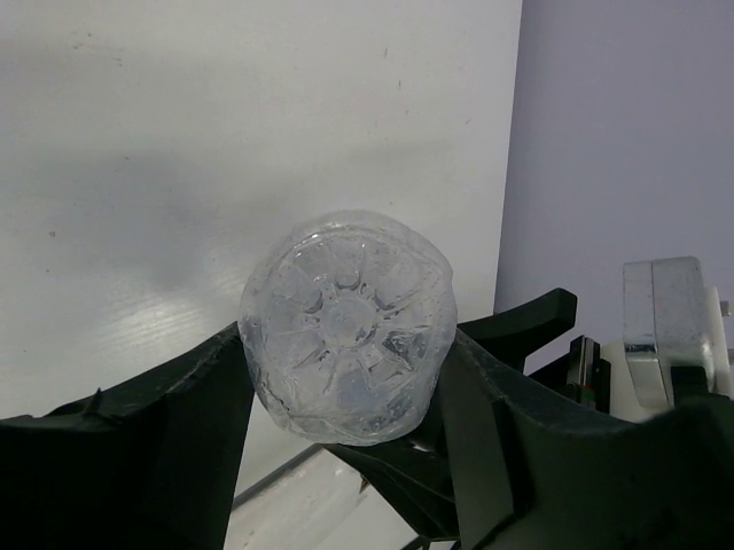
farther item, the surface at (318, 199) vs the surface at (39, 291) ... The surface at (318, 199).
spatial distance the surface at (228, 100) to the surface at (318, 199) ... 120 mm.
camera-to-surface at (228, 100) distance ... 324 mm.
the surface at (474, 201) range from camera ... 634 mm.
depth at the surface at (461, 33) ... 520 mm.
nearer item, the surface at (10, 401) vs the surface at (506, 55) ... The surface at (10, 401).
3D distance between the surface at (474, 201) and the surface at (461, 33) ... 213 mm.
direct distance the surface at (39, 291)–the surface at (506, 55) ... 603 mm.
